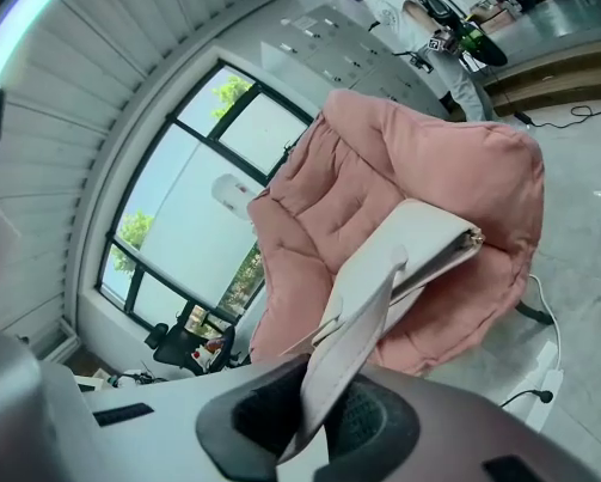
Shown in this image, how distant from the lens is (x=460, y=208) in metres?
0.212

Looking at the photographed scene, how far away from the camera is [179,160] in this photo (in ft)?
6.353

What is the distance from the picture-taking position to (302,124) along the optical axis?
2.044 m

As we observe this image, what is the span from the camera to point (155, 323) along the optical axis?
2.169 metres

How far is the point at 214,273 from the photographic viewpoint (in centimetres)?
219.8

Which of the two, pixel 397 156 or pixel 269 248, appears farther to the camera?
pixel 269 248

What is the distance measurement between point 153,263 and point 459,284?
9.485 ft

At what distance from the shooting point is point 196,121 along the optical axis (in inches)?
74.83

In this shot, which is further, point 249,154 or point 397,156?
point 249,154

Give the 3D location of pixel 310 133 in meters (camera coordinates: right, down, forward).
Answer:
(0.033, -0.429, 0.681)

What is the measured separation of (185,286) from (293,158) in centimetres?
227.2

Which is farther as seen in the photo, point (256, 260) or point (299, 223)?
point (256, 260)

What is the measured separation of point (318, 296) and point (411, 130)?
18.91 inches

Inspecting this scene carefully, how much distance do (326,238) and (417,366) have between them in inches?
19.95

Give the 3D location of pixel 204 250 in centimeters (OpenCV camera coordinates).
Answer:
(-119.1, 9.7, 213.9)

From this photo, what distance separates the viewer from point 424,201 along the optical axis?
1.087ft

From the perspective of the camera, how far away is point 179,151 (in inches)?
75.50
